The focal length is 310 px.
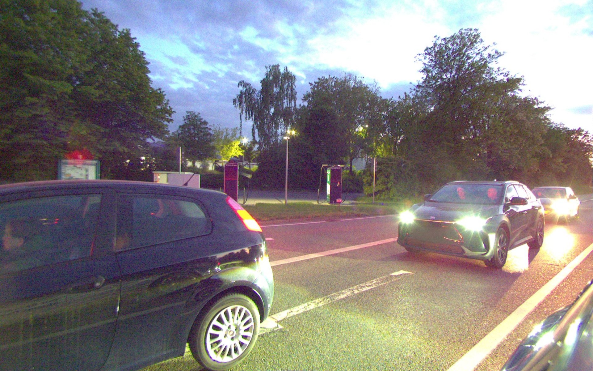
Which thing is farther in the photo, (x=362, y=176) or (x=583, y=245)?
(x=362, y=176)

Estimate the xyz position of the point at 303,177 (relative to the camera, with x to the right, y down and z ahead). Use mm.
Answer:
(1251, -482, 35717)

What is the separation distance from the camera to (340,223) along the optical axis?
11.4 metres

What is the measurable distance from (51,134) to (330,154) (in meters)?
30.7

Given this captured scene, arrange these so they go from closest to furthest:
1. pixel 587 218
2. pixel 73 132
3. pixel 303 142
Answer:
1. pixel 587 218
2. pixel 73 132
3. pixel 303 142

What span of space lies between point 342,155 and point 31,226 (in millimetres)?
39383

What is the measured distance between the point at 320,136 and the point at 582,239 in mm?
31451

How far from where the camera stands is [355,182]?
4188 centimetres

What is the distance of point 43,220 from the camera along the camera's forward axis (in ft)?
6.75

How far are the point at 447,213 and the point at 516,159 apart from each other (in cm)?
3675

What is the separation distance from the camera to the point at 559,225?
11244 millimetres

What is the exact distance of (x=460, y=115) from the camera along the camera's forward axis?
3310 cm

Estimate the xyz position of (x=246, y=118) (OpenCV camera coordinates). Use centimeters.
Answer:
(-530, -697, 3490)

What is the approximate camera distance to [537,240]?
7195mm

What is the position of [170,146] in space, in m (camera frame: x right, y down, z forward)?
(-14.21, -3.96, 35.58)

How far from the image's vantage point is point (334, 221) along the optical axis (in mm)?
11849

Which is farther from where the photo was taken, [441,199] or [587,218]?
[587,218]

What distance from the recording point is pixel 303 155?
119 ft

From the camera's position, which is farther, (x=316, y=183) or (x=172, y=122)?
(x=316, y=183)

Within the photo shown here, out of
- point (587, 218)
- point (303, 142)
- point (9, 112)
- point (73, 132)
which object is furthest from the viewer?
point (303, 142)

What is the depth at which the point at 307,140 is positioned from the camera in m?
36.1

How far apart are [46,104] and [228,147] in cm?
5438

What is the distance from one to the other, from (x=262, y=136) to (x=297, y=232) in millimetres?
26358
